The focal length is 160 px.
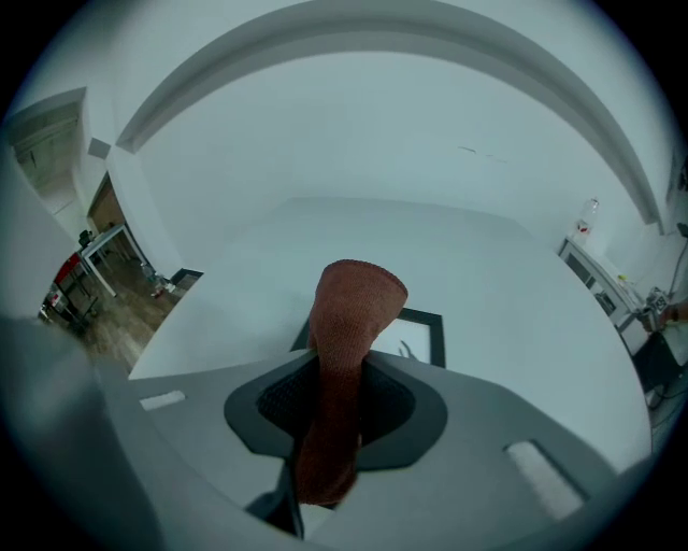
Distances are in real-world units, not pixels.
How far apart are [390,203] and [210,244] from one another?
1181 mm

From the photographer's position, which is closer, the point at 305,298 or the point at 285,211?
the point at 305,298

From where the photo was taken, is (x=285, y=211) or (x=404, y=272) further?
(x=285, y=211)

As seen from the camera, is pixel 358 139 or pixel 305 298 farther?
pixel 358 139

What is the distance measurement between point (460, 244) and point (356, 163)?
1.577 feet

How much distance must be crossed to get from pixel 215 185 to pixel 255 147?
0.343m

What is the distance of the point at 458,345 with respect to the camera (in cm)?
16.0

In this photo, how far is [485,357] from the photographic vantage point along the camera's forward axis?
14.4cm

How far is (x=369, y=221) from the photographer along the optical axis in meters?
0.425

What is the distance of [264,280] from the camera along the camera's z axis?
255 mm

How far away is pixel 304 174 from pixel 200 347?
0.681 meters

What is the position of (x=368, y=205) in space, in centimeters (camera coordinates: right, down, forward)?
(8.3, -23.0, 53.7)

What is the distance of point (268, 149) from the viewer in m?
0.556

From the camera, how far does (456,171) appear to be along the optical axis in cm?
50.0

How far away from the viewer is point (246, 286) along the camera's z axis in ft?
0.799

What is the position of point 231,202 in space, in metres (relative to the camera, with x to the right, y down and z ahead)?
(-0.610, -0.371, 0.739)

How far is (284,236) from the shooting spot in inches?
14.59

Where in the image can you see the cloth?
(350,323)
